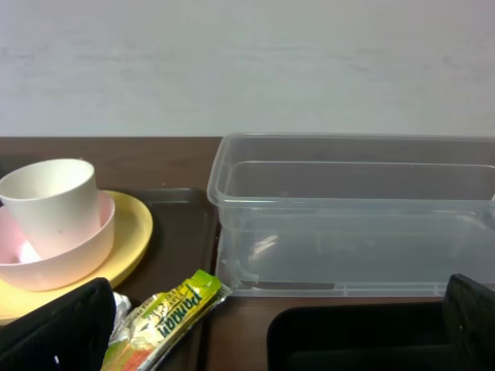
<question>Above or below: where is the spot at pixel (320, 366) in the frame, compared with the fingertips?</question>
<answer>Below.</answer>
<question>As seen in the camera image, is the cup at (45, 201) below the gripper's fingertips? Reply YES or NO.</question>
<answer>NO.</answer>
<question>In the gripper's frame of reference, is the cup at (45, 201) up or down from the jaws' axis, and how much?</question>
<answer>54 mm down.</answer>
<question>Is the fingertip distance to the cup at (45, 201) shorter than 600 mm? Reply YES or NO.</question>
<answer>YES.</answer>
